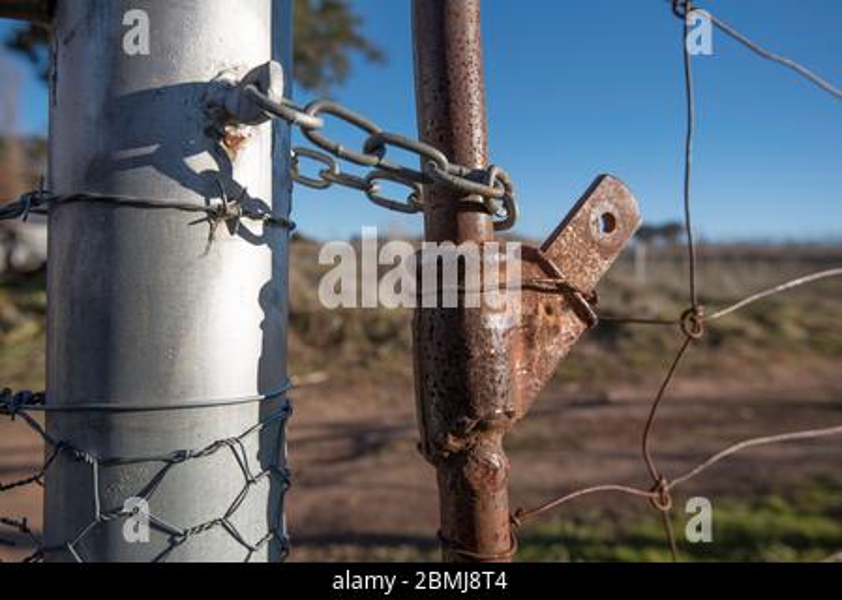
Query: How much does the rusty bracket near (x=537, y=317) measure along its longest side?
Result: 154 millimeters
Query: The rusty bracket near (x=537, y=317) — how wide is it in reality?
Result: 51 millimeters
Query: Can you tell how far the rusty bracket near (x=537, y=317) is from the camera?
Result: 377 millimeters
